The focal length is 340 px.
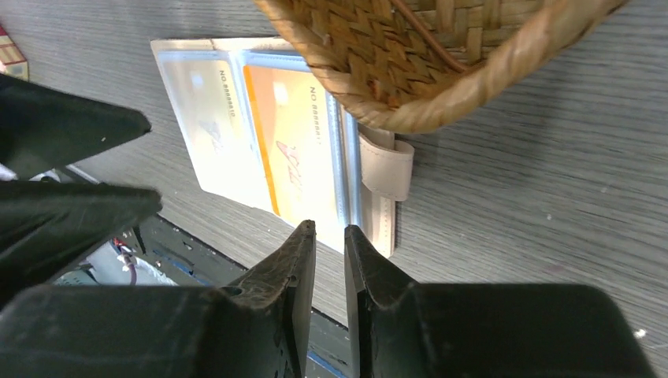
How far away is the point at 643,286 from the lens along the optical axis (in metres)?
0.113

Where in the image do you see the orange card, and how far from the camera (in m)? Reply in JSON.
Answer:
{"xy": [296, 146], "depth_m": 0.167}

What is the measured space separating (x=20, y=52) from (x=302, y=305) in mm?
453

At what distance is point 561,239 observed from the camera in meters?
0.121

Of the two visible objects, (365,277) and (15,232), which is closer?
(365,277)

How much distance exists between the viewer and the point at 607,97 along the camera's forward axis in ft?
0.313

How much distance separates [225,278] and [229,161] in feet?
0.503

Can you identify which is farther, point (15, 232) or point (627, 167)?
point (15, 232)

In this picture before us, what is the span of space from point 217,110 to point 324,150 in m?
0.078

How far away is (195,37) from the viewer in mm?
186

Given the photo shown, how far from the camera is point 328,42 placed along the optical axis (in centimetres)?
7.5

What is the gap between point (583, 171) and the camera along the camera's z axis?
0.108 m

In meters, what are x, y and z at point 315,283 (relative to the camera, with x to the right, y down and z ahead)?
(-0.014, 0.063, 0.232)

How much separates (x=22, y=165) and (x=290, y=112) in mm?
152

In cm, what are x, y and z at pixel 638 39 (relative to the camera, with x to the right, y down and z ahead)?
(7.8, -3.9, 8.7)

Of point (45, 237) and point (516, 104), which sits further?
point (45, 237)

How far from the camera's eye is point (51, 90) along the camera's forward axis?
6.69 inches

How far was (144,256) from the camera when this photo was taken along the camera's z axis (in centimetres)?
43.1
